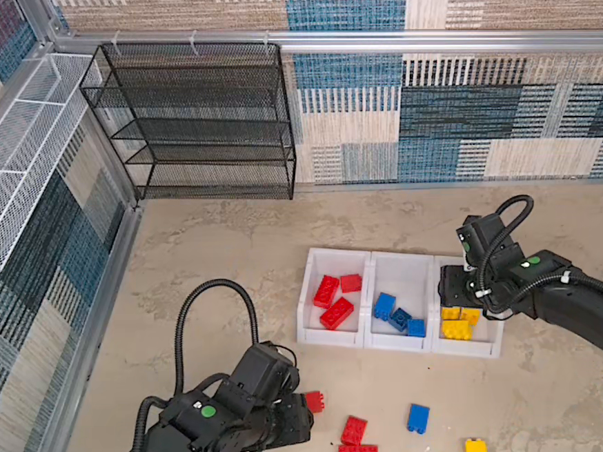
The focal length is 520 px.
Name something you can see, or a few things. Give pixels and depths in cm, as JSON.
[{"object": "white three-compartment bin", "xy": [348, 296], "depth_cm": 102.0}]
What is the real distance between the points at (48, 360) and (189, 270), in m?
0.295
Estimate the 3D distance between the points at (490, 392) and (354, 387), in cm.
24.0
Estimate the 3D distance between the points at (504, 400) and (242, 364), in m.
0.486
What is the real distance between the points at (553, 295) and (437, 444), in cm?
38.7
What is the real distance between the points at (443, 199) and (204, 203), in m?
0.547
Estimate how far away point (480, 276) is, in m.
0.688
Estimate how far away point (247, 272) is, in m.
1.081
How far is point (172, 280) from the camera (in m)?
1.074
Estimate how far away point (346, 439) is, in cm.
85.1
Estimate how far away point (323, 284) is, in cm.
103.2
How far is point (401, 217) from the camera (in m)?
1.179
